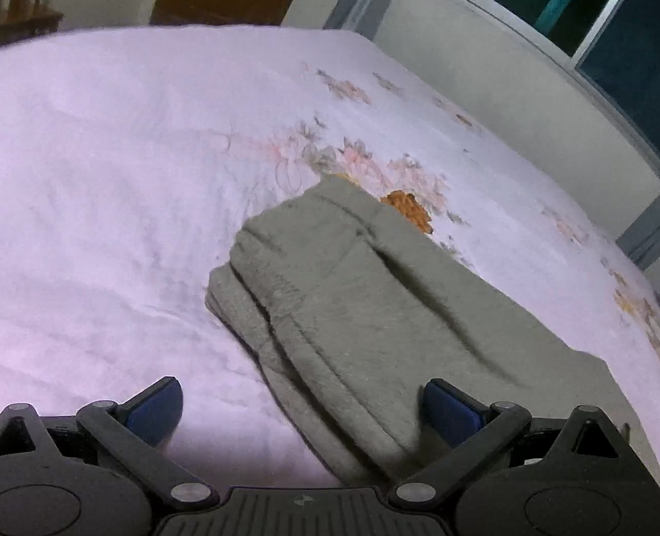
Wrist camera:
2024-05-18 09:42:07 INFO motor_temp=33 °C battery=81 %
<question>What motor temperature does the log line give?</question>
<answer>33 °C</answer>
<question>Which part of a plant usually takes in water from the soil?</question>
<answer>The roots</answer>
<question>Straight-line distance, the wide pink floral bedsheet seen at (47,202) to the folded grey fleece pants seen at (355,305) in mm? Return JSON.</question>
<answer>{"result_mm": 163}</answer>
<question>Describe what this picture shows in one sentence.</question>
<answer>A two-fingered gripper is held over a folded grey fabric item lying on a pale pink, flower-patterned sheet, with a wall and a window behind.</answer>
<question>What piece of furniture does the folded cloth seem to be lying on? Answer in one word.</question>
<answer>Bed</answer>
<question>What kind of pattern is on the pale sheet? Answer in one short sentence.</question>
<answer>It has a pattern of flowers in pink, orange and brownish tones.</answer>
